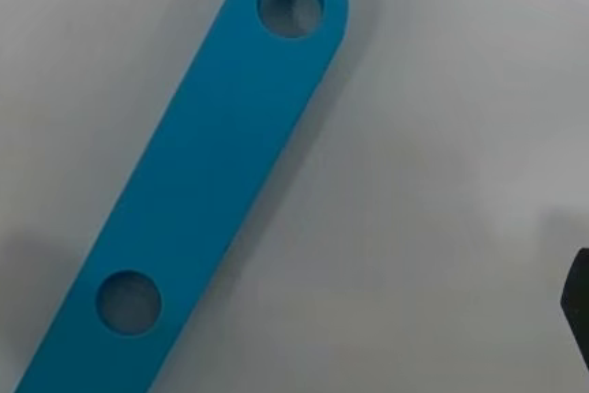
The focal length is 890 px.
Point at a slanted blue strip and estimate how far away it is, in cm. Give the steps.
Position in the image: (236, 108)
Edges: (82, 267), (184, 322)
Apparent size = √((184 − 82)² + (322 − 267)²) = 116 px
True size ≈ 1.8 cm
Depth = focal length × true size ÷ apparent size = 890 × 1.8 ÷ 116 = 13.8 cm
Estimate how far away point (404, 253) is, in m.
0.144
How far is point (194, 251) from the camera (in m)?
0.135
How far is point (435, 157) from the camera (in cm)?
14.4
